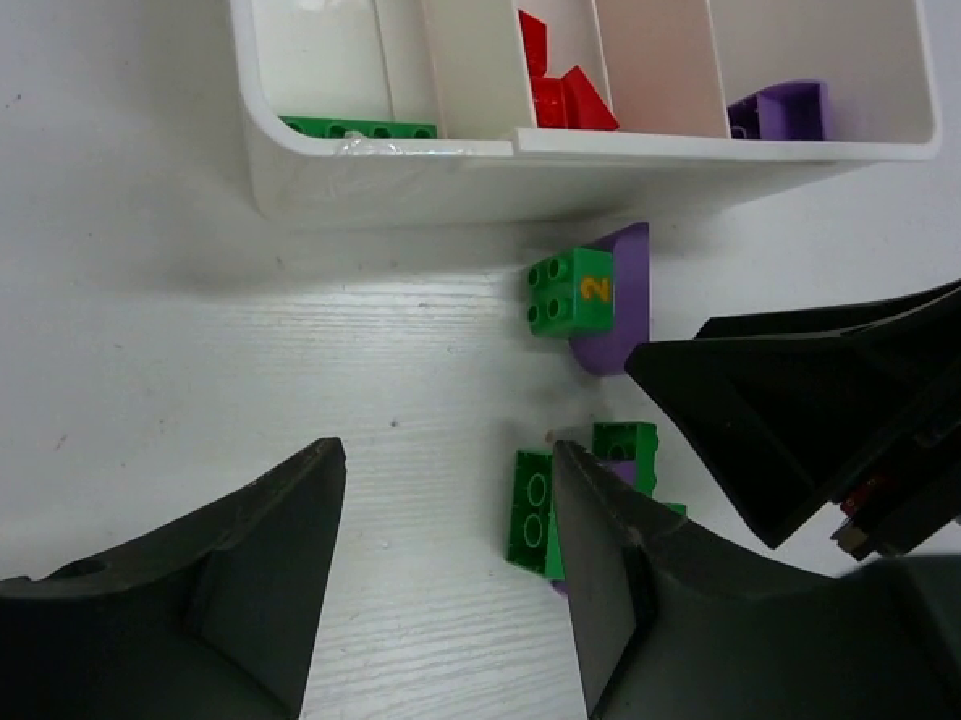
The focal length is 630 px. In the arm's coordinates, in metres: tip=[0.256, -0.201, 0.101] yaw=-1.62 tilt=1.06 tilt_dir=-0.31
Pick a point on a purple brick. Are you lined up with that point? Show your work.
Purple brick: at (777, 110)
Going straight down, the gripper lands at: (356, 455)
Error right in the picture ≈ 0.166 m
Error up in the picture ≈ 0.145 m
Picture right, in the arm's axes = (cos(yaw), sin(yaw)) = (cos(-1.62), sin(-1.62)) = (-0.049, -0.999)
Picture up, in the arm's axes = (-sin(yaw), cos(yaw)) = (0.999, -0.049)
Move = error right × picture right + error up × picture up = 0.166 × (-0.049, -0.999) + 0.145 × (0.999, -0.049) = (0.137, -0.173) m
Target = tip + move = (0.256, -0.201) + (0.137, -0.173) = (0.393, -0.374) m
Distance to move = √(0.137² + (-0.173)²) = 0.221 m
Lined up (within 0.02 m)? 0.221 ≥ 0.02, so no
